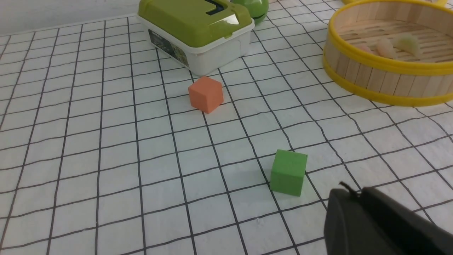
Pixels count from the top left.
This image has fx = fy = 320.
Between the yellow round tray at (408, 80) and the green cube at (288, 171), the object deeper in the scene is the yellow round tray.
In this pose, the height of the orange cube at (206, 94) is 4 centimetres.
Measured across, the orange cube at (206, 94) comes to 6 centimetres.
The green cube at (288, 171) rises 3 centimetres from the table.
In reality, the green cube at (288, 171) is 3 centimetres wide.
